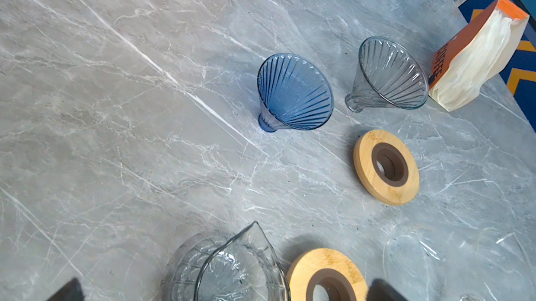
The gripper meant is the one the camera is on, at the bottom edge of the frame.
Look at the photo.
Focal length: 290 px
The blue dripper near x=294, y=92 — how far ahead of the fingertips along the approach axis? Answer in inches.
11.6 inches

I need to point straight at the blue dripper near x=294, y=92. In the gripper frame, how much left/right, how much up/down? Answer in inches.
Right 3.6 inches, then down 1.6 inches

